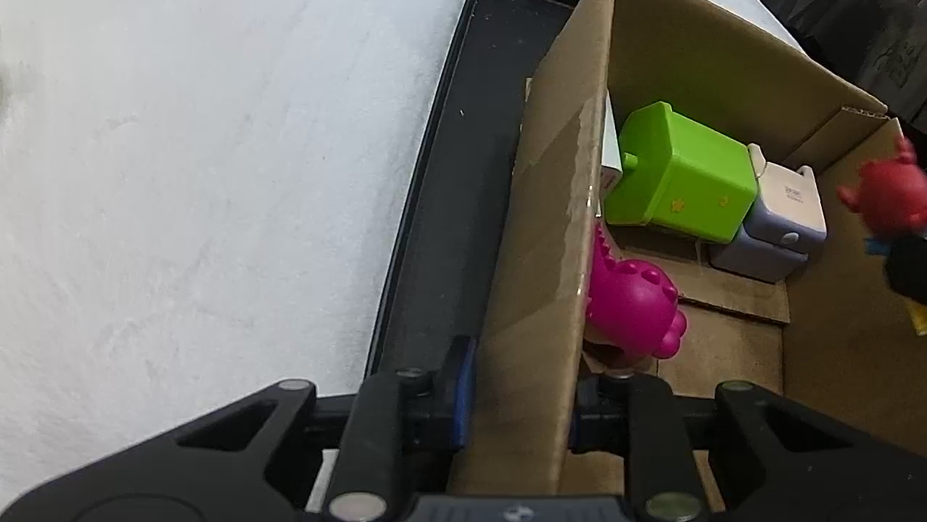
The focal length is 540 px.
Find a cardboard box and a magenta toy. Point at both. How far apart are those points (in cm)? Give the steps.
Cardboard box: pixel (830, 337), depth ≈ 21.1 cm
Magenta toy: pixel (632, 301), depth ≈ 18.8 cm
Difference in the image plane ≈ 10.4 cm
Depth difference = 21.1 - 18.8 = 2.3 cm
Total distance = sqrt(difference in the image plane^2 + depth difference^2) = sqrt(10.4^2 + 2.3^2) = 10.7 cm
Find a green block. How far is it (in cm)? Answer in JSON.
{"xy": [689, 177], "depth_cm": 20.4}
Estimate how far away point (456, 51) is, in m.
0.24
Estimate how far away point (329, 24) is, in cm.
24.8
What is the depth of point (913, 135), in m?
0.35
